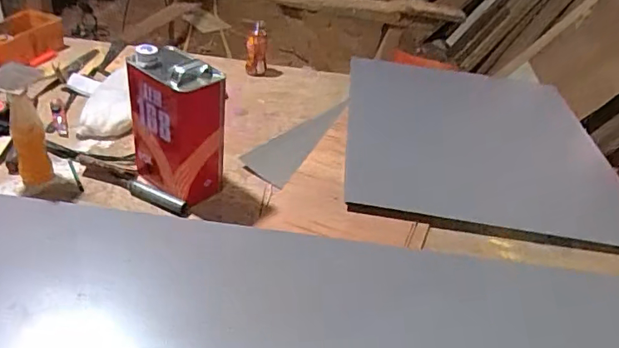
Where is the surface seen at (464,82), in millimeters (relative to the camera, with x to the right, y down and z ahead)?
(490, -290, 1696)

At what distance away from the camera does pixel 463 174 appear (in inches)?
74.19

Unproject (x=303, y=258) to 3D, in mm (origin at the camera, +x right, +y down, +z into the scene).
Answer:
(-13, 152, 885)

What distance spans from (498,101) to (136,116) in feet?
4.049

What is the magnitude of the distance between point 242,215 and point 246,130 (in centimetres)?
36.4

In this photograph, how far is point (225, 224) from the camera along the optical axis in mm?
871

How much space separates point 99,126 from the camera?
1135mm

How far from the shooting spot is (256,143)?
1.204m

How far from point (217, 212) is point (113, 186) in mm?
222

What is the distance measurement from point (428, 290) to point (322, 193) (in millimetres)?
318

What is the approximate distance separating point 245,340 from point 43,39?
118.8 centimetres

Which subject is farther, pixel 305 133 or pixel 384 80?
pixel 384 80

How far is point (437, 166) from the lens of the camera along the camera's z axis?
1.907m

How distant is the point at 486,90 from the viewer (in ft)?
5.636

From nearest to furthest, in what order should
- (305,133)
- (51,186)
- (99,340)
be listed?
(99,340), (51,186), (305,133)

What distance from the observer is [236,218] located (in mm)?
931

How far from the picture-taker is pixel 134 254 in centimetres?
87.1

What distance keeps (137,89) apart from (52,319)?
0.454 metres

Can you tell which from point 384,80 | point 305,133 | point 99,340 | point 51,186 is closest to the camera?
point 99,340

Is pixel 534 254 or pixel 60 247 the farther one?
pixel 534 254

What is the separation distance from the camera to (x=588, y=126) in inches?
101.04

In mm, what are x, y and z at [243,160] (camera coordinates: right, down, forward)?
(-146, -29, 1076)

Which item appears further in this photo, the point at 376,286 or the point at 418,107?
the point at 418,107
